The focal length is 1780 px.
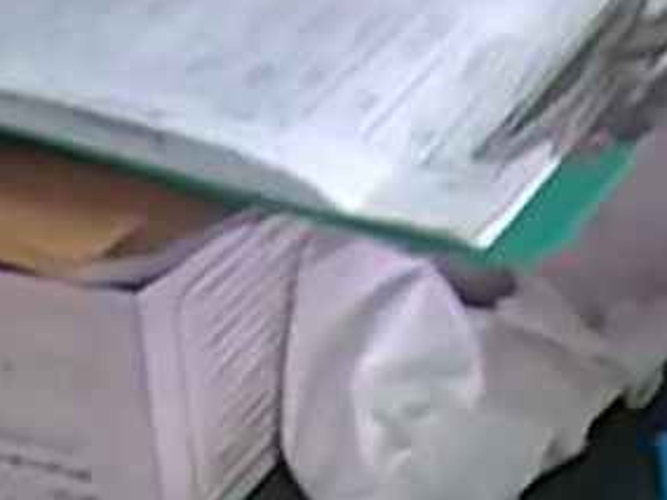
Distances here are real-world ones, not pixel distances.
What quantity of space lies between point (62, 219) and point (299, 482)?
143mm

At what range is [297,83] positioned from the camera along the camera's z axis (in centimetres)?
51.0

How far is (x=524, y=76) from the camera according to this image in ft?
1.73

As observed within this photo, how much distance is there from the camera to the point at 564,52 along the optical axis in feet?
1.77

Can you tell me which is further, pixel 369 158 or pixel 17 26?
pixel 17 26

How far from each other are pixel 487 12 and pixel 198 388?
0.485 feet

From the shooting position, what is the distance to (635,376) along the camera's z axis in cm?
60.3

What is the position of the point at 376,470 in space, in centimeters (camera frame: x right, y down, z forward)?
(1.3, 6.7, 53.9)

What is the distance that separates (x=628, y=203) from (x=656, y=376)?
6.2 centimetres

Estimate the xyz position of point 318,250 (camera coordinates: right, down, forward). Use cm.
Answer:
(-0.5, 0.0, 59.4)

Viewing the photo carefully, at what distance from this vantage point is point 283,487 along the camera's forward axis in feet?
1.91

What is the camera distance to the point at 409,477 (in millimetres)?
540

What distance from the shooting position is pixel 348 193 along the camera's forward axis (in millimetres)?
461

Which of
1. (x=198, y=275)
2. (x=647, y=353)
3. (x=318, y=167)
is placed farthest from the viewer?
(x=647, y=353)

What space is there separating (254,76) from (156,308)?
0.07 metres

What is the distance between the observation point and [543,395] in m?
0.57

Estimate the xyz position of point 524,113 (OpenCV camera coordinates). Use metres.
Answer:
(0.054, -0.039, 0.507)

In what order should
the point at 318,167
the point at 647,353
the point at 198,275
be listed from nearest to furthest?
the point at 318,167
the point at 198,275
the point at 647,353

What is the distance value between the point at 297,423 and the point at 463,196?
136mm

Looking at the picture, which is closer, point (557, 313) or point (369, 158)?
point (369, 158)

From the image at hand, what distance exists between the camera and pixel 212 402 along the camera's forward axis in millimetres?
534

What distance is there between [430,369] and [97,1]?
154mm

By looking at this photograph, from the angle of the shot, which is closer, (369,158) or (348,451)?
(369,158)
